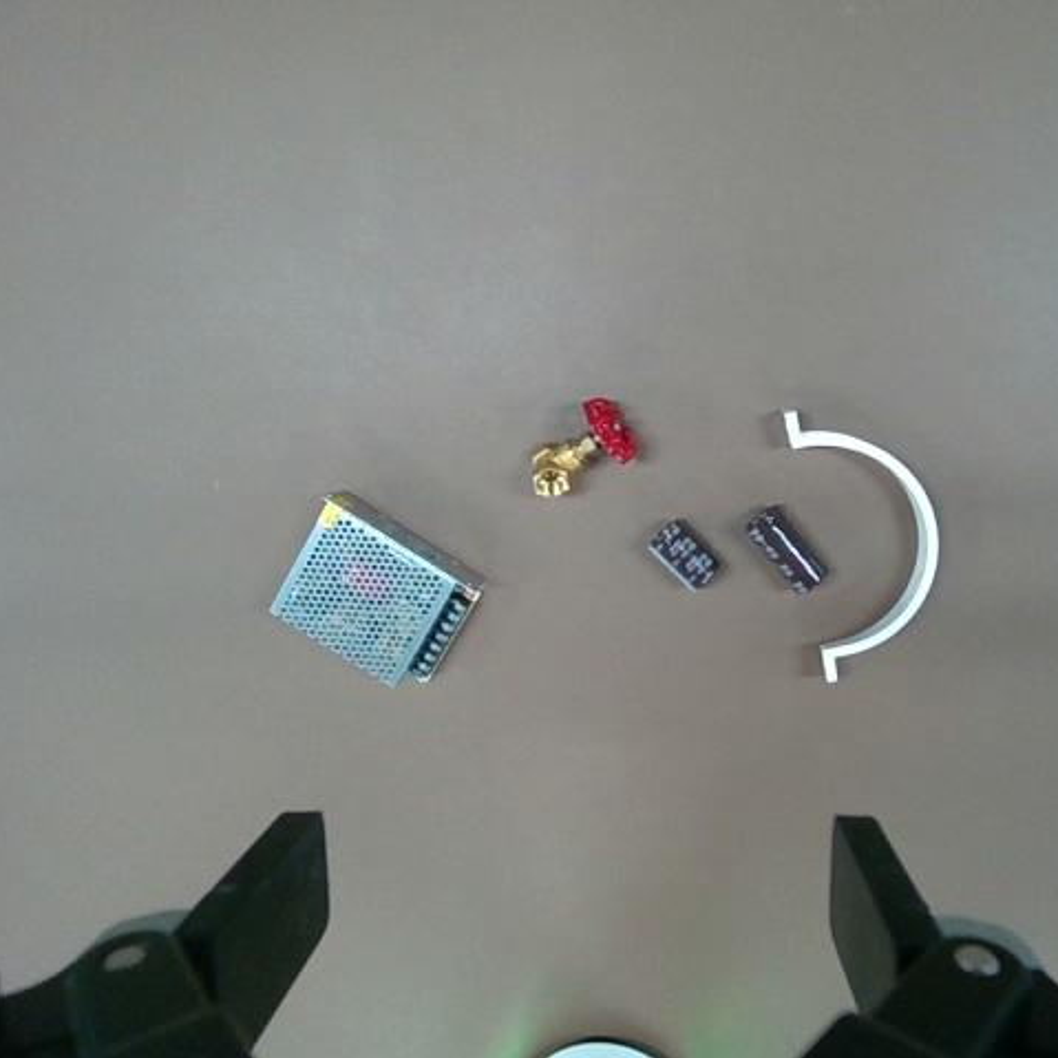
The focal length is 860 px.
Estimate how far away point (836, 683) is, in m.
0.647
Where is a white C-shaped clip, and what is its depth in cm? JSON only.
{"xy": [805, 440], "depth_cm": 59.3}
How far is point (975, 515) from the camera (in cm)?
61.5
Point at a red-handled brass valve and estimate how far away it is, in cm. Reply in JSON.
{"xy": [553, 462], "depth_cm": 60.1}
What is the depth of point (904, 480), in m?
0.591
